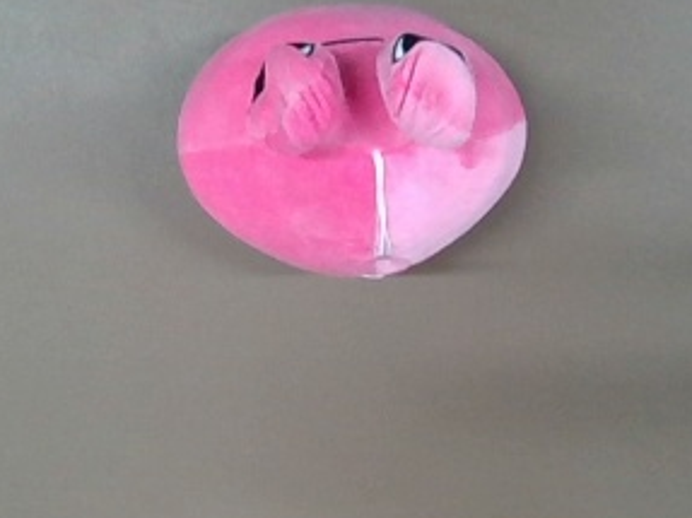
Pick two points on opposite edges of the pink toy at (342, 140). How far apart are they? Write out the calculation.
True size ≈ 18.8 cm
Edge pixels: (179, 140), (524, 140)
Size in pixels = 524 - 179 = 345 px
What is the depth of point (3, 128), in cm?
60.3
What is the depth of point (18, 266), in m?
0.618
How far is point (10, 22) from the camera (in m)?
0.591
